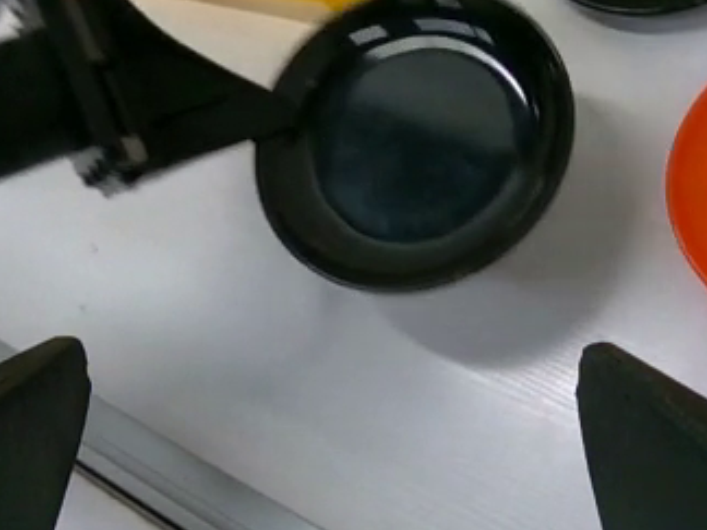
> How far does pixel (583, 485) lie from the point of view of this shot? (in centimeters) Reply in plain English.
Pixel (583, 485) is at a depth of 39.3 centimeters.
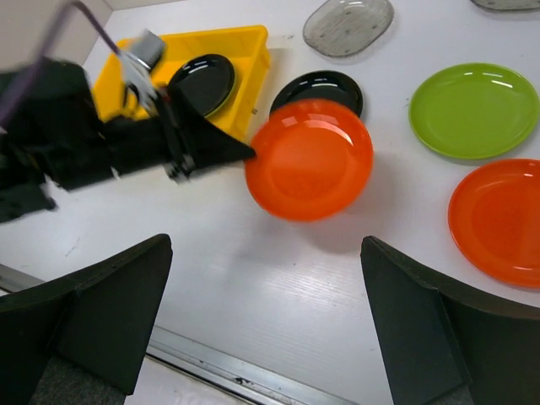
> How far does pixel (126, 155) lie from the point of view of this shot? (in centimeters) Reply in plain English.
Pixel (126, 155) is at a depth of 32.3 centimeters.
